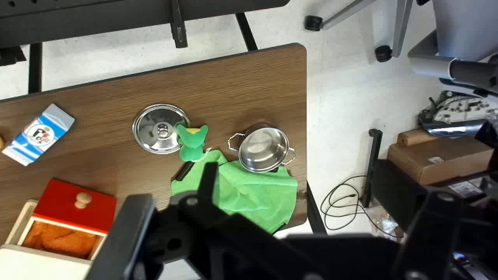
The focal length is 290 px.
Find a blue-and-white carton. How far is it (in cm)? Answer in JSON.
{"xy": [39, 133], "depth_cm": 42.5}
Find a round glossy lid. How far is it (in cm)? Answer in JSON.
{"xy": [150, 133], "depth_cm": 50.3}
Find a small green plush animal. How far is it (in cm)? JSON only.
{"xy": [191, 142], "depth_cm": 49.4}
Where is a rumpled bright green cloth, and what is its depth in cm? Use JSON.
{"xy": [249, 191], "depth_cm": 58.8}
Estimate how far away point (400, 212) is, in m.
0.125
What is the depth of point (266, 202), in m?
0.612
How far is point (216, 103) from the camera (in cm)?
50.6
